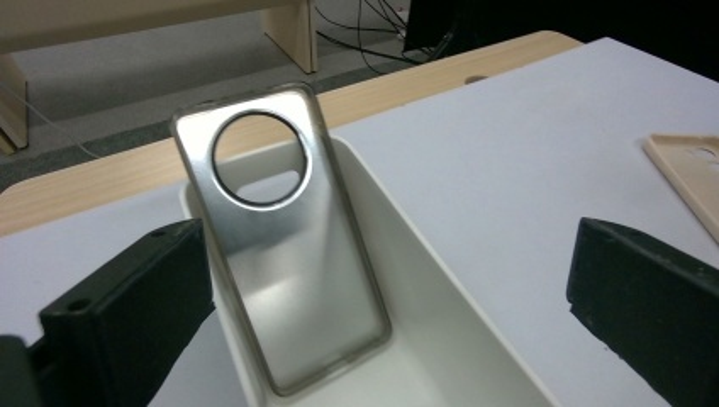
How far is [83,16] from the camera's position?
3.961 ft

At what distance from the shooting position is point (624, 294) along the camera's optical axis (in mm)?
74

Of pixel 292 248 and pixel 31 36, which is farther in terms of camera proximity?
pixel 31 36

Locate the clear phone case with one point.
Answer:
(282, 255)

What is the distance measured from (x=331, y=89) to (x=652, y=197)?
1.47 m

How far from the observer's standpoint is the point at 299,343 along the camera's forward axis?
0.21 m

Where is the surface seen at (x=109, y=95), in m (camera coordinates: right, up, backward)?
(-1.100, 0.476, -1.605)

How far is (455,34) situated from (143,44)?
5.281ft

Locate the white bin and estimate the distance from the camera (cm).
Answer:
(441, 324), 17.9 cm

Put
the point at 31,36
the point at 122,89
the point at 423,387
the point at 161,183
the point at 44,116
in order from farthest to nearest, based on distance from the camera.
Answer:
1. the point at 122,89
2. the point at 44,116
3. the point at 31,36
4. the point at 161,183
5. the point at 423,387

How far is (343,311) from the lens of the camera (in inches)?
8.74

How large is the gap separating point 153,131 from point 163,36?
87.3 centimetres

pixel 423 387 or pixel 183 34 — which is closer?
pixel 423 387

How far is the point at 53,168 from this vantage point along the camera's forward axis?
129.7cm

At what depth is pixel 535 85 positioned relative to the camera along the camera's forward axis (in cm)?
46.2

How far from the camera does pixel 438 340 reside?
0.19 metres

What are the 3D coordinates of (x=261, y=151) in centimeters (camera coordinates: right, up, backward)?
(-5.6, 3.0, -21.2)

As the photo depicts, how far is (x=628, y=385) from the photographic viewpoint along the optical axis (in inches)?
8.77

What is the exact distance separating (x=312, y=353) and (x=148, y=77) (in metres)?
1.91
